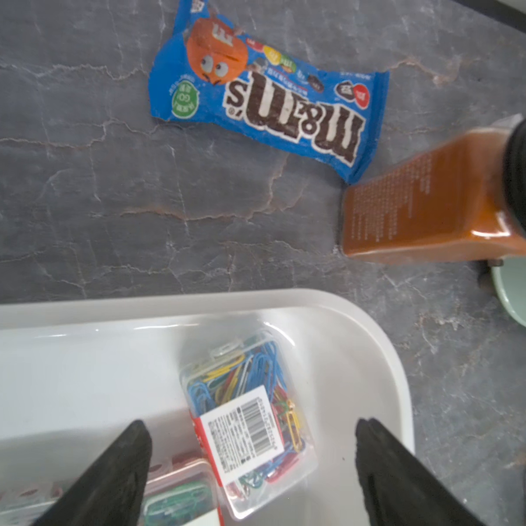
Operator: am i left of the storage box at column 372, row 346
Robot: Yes
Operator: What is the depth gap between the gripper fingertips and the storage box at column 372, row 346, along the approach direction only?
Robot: 0.031 meters
